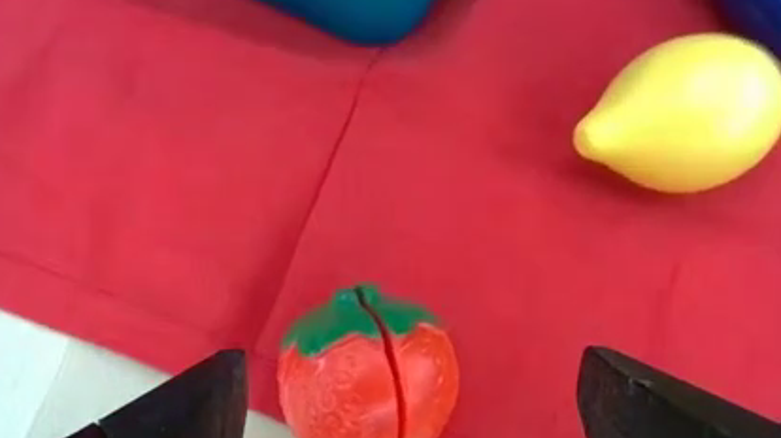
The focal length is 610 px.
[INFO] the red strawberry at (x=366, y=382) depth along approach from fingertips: 15 mm.
